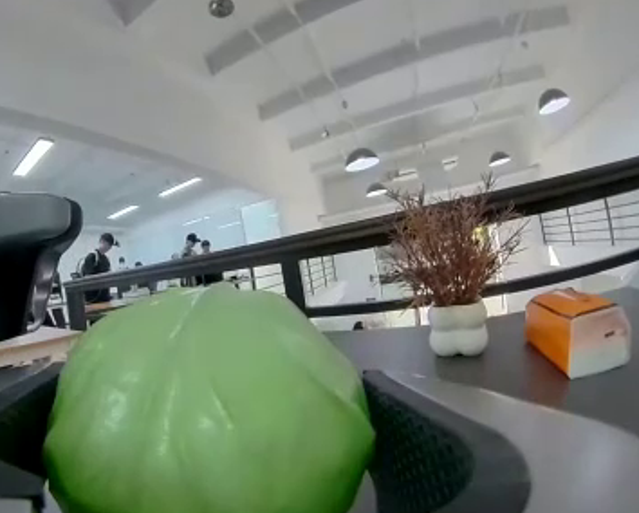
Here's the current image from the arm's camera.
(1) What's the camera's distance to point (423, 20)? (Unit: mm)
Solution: About 3247 mm from the camera.
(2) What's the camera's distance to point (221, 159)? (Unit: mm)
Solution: About 3314 mm from the camera.
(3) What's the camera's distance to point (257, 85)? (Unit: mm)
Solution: About 3828 mm from the camera.
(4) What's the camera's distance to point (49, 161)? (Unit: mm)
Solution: About 3253 mm from the camera.
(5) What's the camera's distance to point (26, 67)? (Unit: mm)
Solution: About 878 mm from the camera.
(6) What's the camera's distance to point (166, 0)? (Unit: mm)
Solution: About 1702 mm from the camera.
